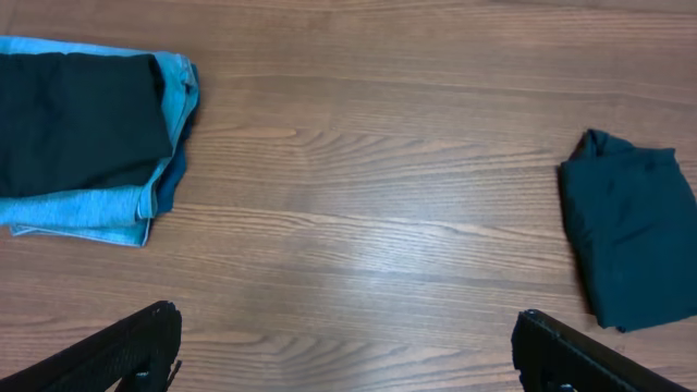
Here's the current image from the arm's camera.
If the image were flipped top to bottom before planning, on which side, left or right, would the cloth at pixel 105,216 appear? left
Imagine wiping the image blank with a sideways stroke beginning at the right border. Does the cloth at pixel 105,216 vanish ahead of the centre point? no
